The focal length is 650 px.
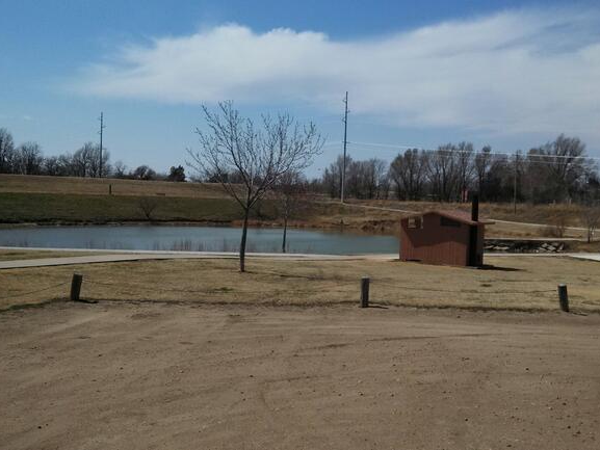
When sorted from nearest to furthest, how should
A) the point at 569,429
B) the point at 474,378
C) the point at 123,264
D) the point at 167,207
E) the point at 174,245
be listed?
the point at 569,429 → the point at 474,378 → the point at 123,264 → the point at 174,245 → the point at 167,207

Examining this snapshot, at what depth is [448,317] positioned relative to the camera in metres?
12.6

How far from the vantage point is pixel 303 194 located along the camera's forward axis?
52.7 meters

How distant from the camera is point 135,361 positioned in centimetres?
879

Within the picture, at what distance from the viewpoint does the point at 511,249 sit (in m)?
46.7

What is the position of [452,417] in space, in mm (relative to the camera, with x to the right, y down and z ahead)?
(1620, 2039, 6882)

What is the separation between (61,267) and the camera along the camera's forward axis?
18.5 m

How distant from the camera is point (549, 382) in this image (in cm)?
808

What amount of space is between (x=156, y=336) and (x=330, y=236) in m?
44.5

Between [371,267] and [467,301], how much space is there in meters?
9.59

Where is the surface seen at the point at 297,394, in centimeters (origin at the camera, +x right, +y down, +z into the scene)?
(-2, 195, 755)

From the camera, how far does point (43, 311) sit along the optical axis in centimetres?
1191

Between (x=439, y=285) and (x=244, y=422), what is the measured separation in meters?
12.8

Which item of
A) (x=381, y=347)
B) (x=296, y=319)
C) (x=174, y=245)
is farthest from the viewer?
(x=174, y=245)

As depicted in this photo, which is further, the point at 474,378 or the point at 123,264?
the point at 123,264

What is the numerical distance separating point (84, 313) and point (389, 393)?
6544 millimetres

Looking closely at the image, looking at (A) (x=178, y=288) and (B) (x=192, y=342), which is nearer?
(B) (x=192, y=342)

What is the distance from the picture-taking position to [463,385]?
26.0ft

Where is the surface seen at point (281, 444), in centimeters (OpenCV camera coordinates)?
(-18, 207, 617)

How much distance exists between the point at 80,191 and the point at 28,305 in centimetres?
7184

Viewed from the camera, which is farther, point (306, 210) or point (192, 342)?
point (306, 210)

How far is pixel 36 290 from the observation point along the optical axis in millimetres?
14006

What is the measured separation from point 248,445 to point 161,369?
2.64m
